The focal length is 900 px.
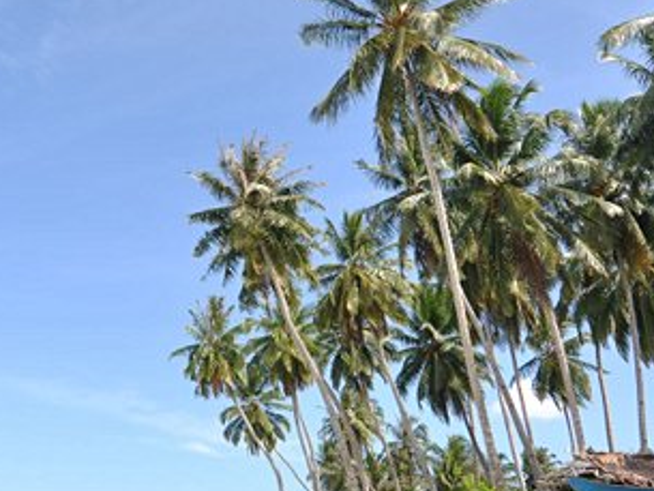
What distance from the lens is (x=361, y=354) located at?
40690 mm

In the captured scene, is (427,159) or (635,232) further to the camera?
(635,232)

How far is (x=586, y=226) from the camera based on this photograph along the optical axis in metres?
29.2

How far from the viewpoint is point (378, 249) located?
1467 inches

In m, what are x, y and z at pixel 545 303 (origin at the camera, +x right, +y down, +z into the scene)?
(6.46, 1.72, 28.58)

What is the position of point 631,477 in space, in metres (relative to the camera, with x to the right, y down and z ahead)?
(4.64, 3.59, 15.00)

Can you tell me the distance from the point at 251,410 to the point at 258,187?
2527cm

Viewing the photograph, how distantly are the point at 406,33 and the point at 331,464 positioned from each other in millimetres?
43561

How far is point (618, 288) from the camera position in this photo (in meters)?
34.3

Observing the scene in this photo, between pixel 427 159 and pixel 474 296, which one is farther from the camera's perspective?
pixel 474 296

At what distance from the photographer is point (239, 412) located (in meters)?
54.6

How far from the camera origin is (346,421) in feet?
137

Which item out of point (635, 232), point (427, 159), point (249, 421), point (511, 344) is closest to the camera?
point (427, 159)

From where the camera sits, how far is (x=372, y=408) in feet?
158

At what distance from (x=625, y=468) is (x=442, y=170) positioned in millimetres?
15049

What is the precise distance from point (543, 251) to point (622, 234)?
13.3 ft

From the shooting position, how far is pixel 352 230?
36572mm

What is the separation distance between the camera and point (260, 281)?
3523 cm

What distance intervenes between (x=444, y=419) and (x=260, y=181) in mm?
16221

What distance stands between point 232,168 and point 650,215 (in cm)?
1415

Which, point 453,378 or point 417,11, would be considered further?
point 453,378

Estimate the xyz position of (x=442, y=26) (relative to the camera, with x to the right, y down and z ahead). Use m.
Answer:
(3.04, -5.96, 24.89)

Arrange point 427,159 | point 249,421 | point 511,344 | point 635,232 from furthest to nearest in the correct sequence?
point 249,421
point 511,344
point 635,232
point 427,159
